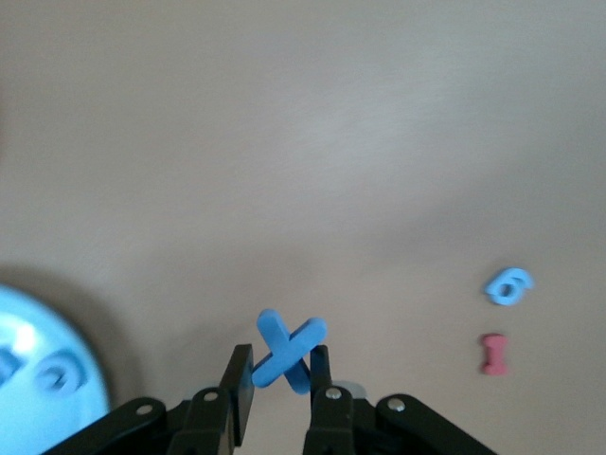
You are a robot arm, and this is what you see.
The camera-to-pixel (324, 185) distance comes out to 282 millimetres.
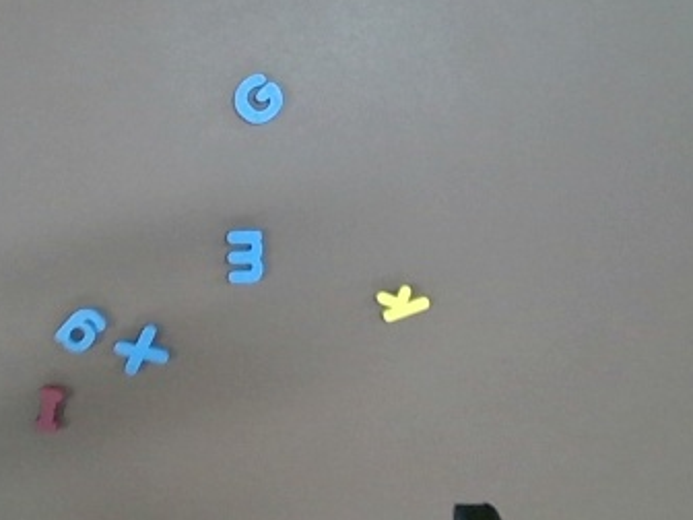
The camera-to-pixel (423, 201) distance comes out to 561 millimetres.
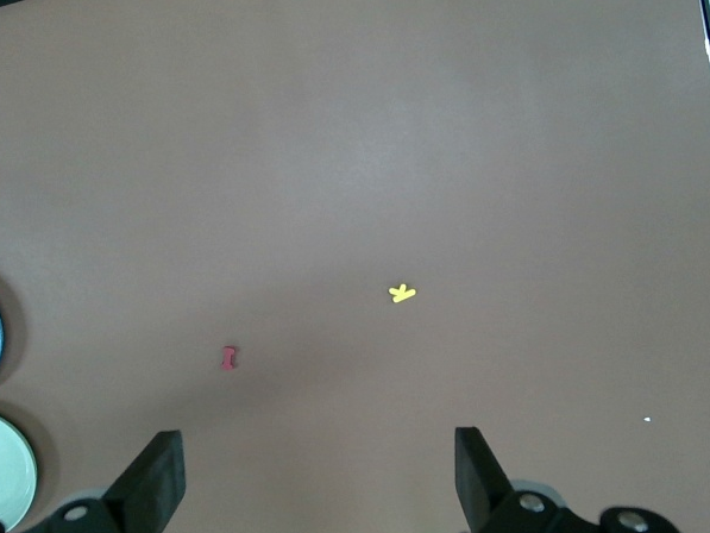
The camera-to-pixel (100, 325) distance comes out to 635 millimetres.
